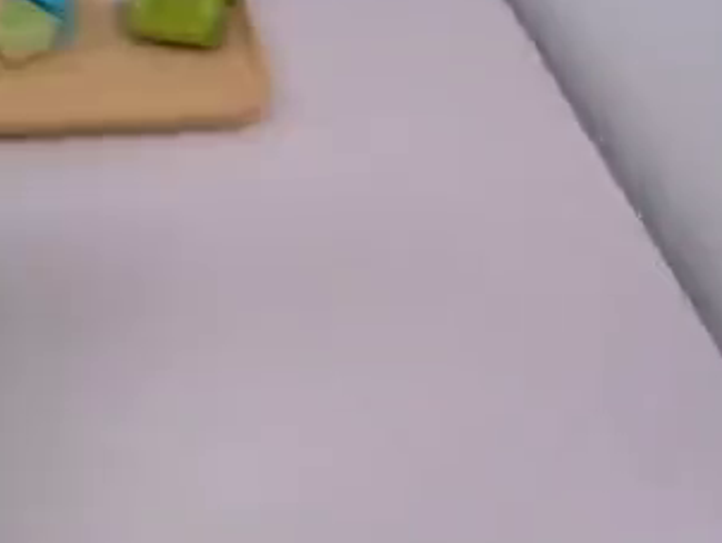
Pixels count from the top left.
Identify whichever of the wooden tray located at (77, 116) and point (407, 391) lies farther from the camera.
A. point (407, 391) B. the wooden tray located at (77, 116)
B
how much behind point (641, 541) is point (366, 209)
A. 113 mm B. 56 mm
A
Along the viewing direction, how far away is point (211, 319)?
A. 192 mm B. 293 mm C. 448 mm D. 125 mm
C
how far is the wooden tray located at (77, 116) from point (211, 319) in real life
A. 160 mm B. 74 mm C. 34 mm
A
